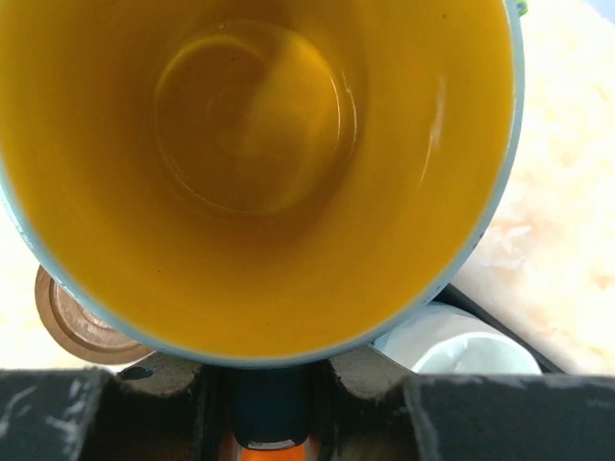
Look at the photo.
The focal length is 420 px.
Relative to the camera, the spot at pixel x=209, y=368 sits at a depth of 77 millimetres.
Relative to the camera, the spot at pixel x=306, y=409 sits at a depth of 99 millimetres.
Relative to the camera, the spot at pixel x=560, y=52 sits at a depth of 326 millimetres.
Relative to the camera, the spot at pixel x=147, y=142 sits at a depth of 133 millimetres.
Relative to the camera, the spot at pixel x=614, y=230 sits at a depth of 345 millimetres.
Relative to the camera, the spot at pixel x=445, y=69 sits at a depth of 96 millimetres.
